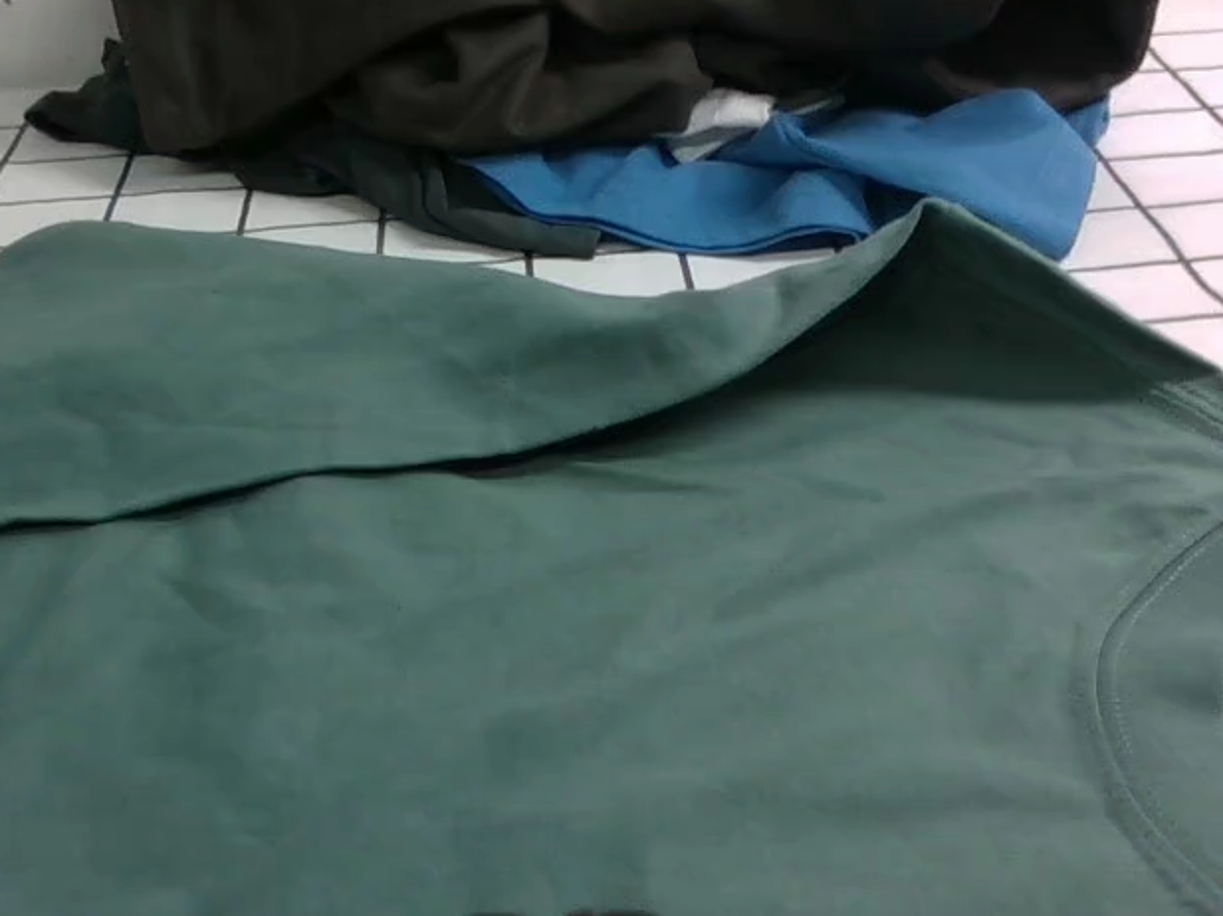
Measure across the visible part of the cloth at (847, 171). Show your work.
Real size ≈ 19.6 cm
Edge pixels: (472, 165), (1093, 175)
Apparent size = √((1093 - 472)² + (175 - 165)²) = 621 px
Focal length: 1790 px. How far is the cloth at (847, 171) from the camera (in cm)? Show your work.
Depth = focal length × real size / apparent size = 1790 × 19.6 / 621 = 56.5 cm
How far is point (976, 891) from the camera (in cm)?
33.1
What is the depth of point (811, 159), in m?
0.56
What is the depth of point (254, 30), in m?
0.62
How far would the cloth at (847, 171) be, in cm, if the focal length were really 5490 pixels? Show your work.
Depth = focal length × real size / apparent size = 5490 × 19.6 / 621 = 173.3 cm
